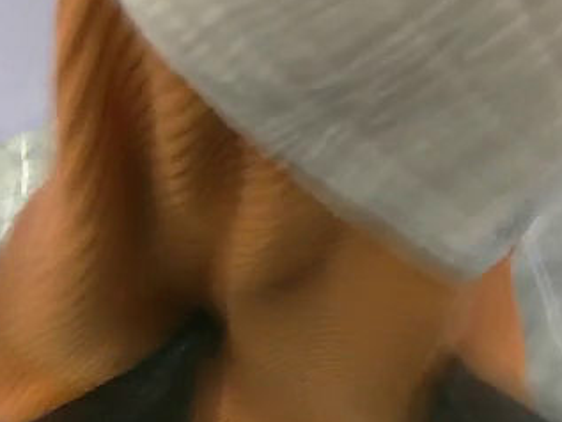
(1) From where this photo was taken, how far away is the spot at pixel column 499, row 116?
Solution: Roughly 98 mm
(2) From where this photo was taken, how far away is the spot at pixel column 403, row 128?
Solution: Roughly 98 mm
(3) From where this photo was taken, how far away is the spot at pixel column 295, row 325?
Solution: Roughly 126 mm
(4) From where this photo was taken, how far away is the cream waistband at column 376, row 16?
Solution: Roughly 88 mm
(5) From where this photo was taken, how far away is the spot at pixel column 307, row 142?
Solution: Roughly 99 mm
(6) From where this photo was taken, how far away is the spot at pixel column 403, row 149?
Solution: Roughly 100 mm
